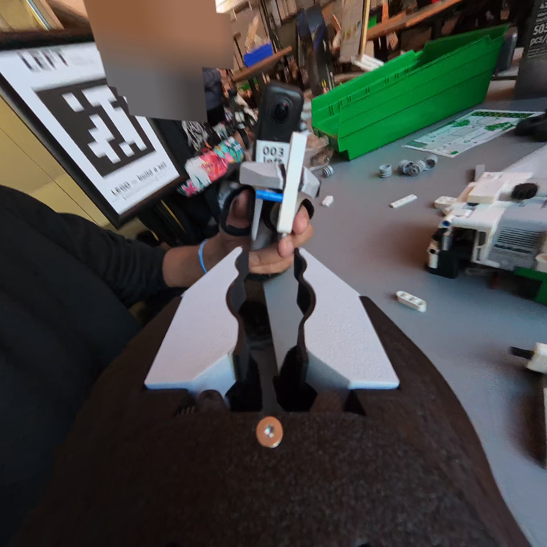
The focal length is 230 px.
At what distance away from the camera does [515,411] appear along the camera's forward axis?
134 millimetres

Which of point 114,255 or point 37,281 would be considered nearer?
point 37,281

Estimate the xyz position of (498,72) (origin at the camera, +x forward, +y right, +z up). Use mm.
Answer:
(504, 493, 441)

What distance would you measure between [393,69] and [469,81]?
0.672 ft

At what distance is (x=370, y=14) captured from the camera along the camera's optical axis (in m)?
3.634

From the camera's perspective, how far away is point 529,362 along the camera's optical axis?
0.443 ft

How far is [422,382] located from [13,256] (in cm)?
38.2

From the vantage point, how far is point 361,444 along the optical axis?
0.048m

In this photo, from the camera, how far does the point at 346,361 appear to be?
69 millimetres

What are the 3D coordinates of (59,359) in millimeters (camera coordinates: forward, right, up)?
(249, -233, -93)

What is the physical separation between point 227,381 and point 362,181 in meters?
0.416

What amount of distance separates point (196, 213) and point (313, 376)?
1137 mm

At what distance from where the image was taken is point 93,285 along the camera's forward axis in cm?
31.8

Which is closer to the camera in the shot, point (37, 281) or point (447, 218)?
point (447, 218)

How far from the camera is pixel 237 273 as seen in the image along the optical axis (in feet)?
0.355

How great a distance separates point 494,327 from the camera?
0.555 feet

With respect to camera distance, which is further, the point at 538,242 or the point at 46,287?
the point at 46,287
